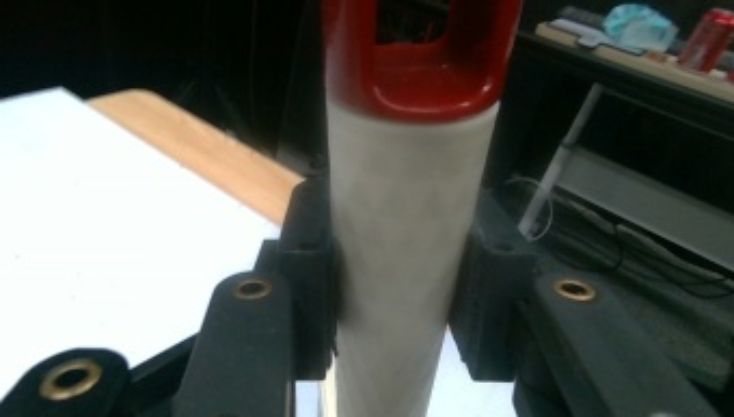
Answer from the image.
Operator: Measure the brush handle near (411,225) to the surface at (501,256), straight line. Answer in inches. Return JSON.
Robot: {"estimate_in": 0.6}
Operator: For this image, determine the depth of the surface at (672,377). Answer in inches. Return JSON.
Robot: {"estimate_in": 2.2}
Operator: So how far away from us is the surface at (657,154) in this picture? Answer in inches. Return JSON.
Robot: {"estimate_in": 59.7}
Operator: which one closer to camera, the red can near (709,35) or the brush handle near (411,225)? Return JSON.
Robot: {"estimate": "brush handle"}
Operator: Can you see whether the surface at (143,85) or the surface at (357,292) is farther from the camera? Return JSON.
Robot: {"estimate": "surface at (143,85)"}
Operator: Report the point-to-point distance between the surface at (657,154) and the red can near (709,35). Answer in inches. Return JSON.
Robot: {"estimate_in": 27.2}
Operator: Guess how far the surface at (488,294) is from the lens. Answer in inches. Return JSON.
Robot: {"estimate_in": 3.1}
